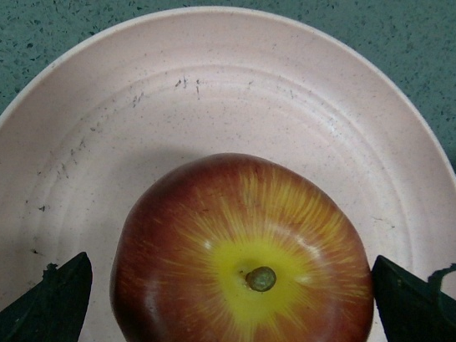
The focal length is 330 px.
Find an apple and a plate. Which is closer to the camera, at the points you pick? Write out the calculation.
Apple: at (242, 297), depth ≈ 8.2 cm
Plate: at (169, 88), depth ≈ 15.3 cm
Comparison: 8.2 < 15.3
Closer to the camera: apple
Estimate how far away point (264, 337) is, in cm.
8.0
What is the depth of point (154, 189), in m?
0.095
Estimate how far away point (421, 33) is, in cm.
22.4
